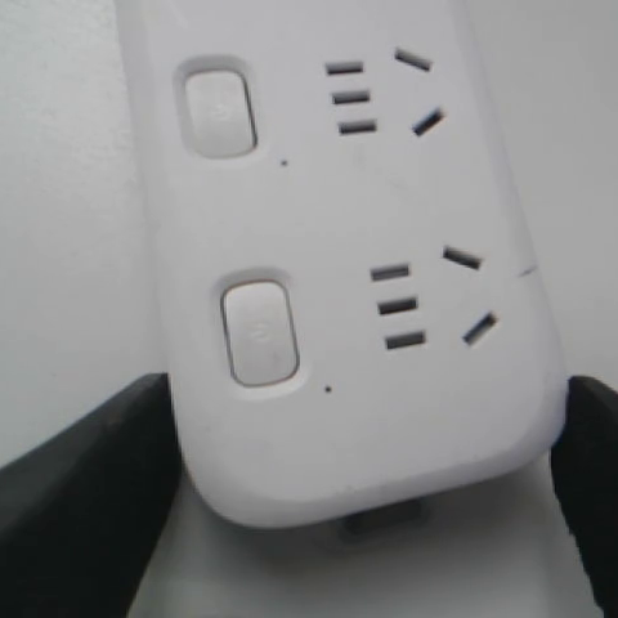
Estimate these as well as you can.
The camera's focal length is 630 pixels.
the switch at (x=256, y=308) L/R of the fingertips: left
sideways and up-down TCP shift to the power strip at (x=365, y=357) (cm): left by 0 / up by 3
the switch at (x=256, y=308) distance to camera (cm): 10
